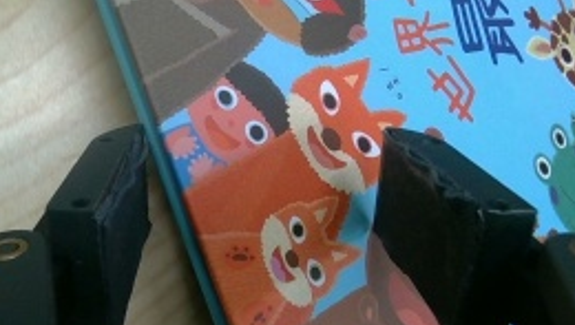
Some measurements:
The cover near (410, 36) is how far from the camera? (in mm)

144 mm.

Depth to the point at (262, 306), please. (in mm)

96 mm.

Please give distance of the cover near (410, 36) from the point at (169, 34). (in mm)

76 mm.

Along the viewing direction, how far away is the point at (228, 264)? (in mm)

94 mm.

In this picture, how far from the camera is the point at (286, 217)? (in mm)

103 mm.

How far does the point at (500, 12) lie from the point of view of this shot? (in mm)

176 mm.

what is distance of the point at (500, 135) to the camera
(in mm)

159 mm.

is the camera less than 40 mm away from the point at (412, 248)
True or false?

False.

